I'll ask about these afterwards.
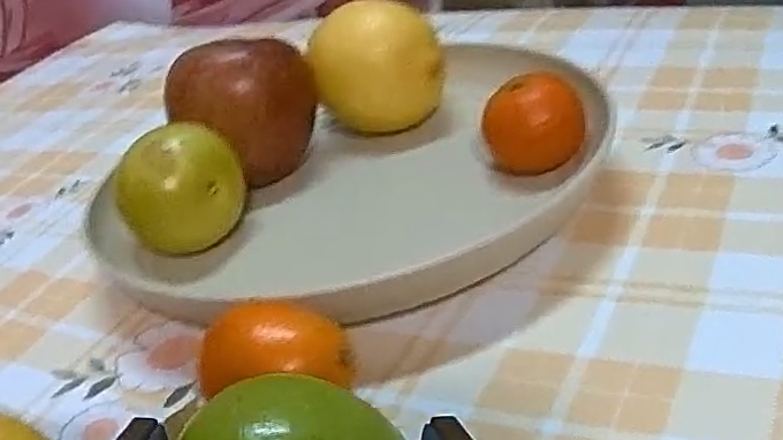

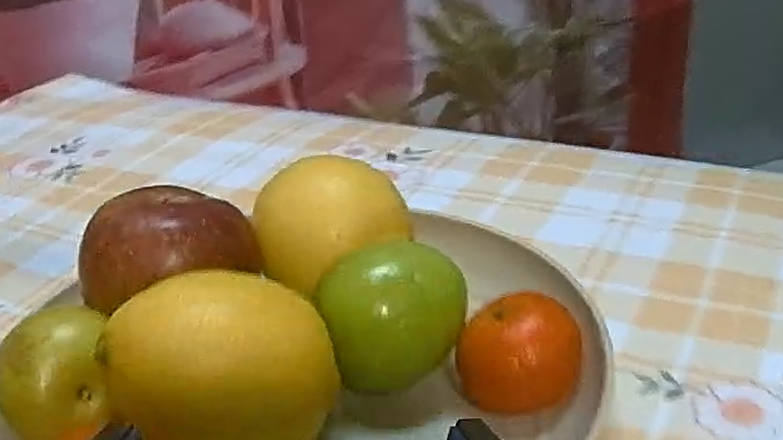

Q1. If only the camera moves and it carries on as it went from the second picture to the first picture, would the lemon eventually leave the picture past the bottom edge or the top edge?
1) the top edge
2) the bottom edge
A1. 1

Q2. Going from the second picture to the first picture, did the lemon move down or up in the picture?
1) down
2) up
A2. 2

